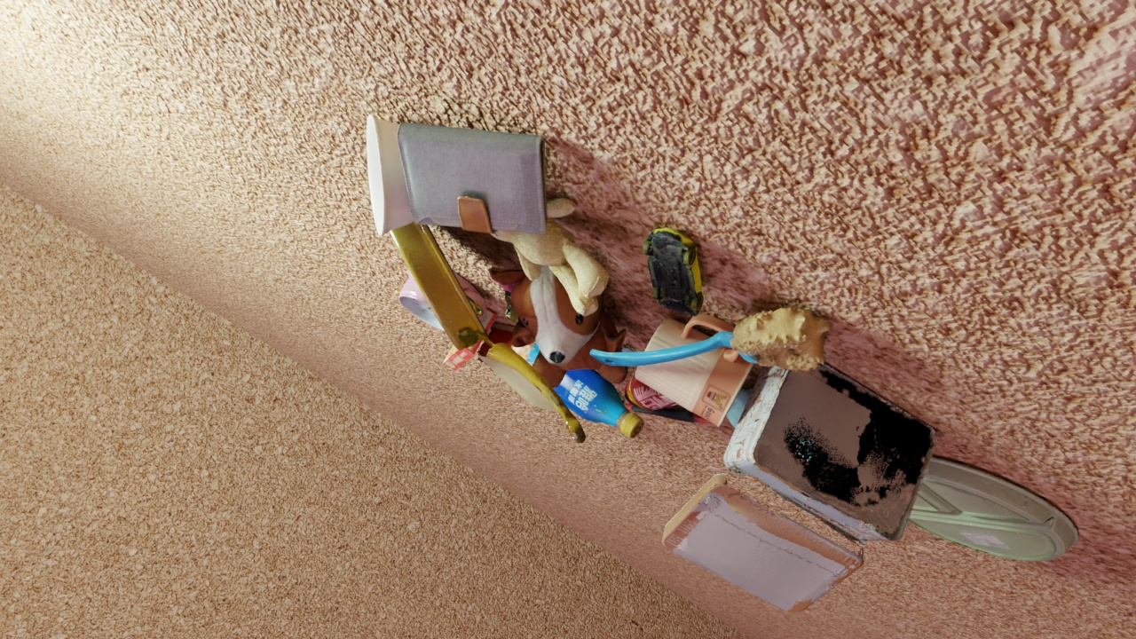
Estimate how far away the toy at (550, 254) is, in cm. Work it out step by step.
Endpoints: (546, 202), (601, 295)
Physical size: about 10.4 cm
Size in the image = sqrt((601 - 546)^2 + (295 - 202)^2) = 108 px
Focal length: about 810 px
Distance = focal length * physical size / size in the image = 810 * 10.4 / 108 = 78.0 cm
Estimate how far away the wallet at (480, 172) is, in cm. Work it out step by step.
Endpoints: (404, 173), (543, 183)
Physical size: about 12.6 cm
Size in the image = sqrt((543 - 404)^2 + (183 - 173)^2) = 139 px
Distance = focal length * physical size / size in the image = 810 * 12.6 / 139 = 73.4 cm
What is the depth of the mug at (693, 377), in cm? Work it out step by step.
Endpoints: (652, 335), (742, 385)
Physical size: about 11.1 cm
Size in the image = sqrt((742 - 652)^2 + (385 - 335)^2) = 103 px
Distance = focal length * physical size / size in the image = 810 * 11.1 / 103 = 87.3 cm
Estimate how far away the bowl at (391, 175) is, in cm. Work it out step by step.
Endpoints: (374, 115), (393, 229)
Physical size: about 11.5 cm
Size in the image = sqrt((393 - 374)^2 + (229 - 115)^2) = 116 px
Distance = focal length * physical size / size in the image = 810 * 11.5 / 116 = 80.3 cm
